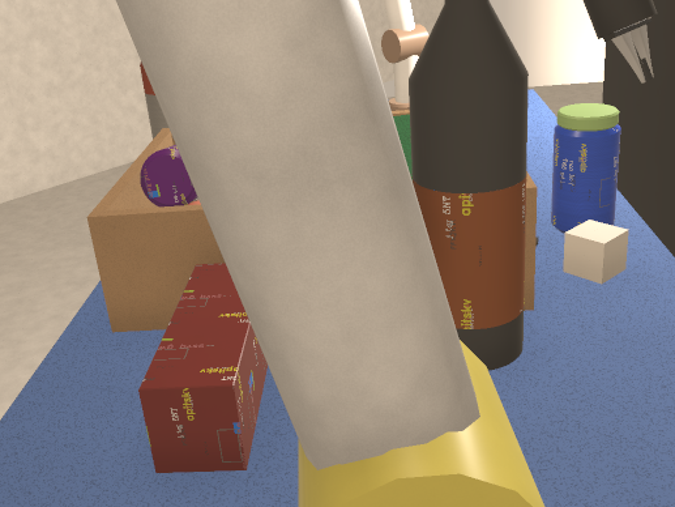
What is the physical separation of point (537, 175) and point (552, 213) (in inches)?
7.35

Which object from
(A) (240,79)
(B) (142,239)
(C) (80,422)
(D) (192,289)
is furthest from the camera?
(B) (142,239)

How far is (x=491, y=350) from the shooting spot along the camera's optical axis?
2.080 ft

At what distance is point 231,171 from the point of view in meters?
0.27

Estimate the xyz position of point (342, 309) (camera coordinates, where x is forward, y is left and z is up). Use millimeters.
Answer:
(288, -2, -20)

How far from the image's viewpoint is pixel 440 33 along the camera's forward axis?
55.8cm

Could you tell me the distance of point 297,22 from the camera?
0.817ft

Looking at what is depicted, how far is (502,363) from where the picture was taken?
2.110 feet

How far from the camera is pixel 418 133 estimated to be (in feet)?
1.92

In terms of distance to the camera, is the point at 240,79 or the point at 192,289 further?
the point at 192,289

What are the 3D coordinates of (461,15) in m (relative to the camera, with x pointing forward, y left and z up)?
(0.550, -0.087, 0.168)

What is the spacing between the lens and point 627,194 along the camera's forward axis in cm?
138.8

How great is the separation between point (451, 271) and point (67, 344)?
1.224 ft

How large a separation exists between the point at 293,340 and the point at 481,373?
5.35 inches

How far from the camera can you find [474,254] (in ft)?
1.96

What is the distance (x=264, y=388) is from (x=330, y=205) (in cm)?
39.4

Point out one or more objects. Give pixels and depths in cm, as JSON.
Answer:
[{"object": "bottle", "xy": [474, 165], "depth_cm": 56.8}, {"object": "block", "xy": [596, 251], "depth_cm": 75.4}, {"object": "jar", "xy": [585, 165], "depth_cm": 82.5}, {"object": "box", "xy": [204, 380], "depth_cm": 52.7}]

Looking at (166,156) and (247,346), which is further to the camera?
(166,156)
